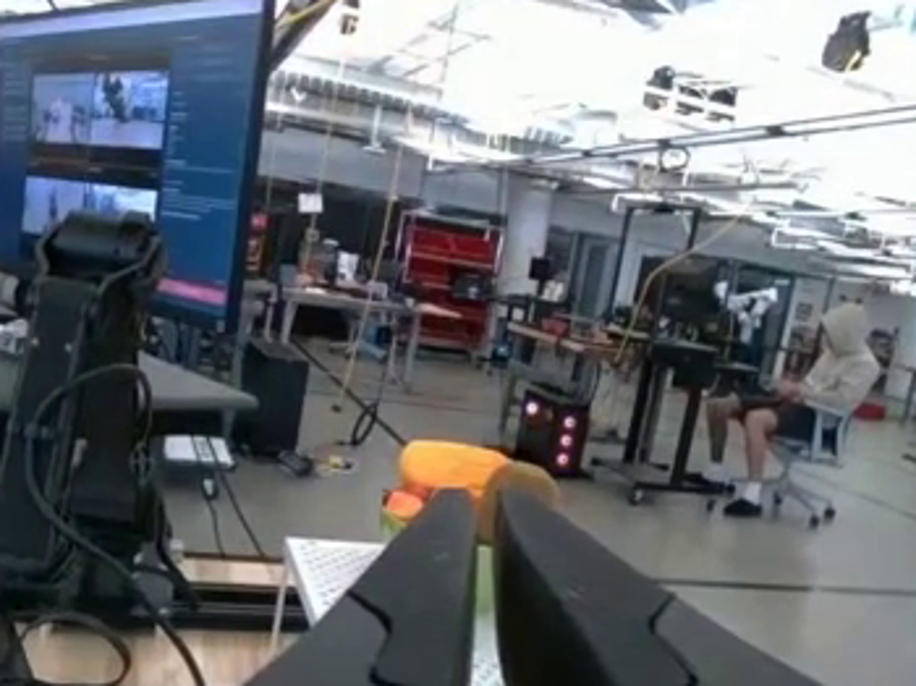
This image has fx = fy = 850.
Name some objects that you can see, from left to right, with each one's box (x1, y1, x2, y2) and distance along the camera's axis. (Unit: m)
1. black computer tower: [236, 338, 309, 456], 4.451 m
2. white column: [497, 178, 552, 293], 5.557 m
3. black computer tower: [513, 388, 589, 477], 5.235 m
4. black computer monitor: [652, 257, 722, 338], 5.198 m

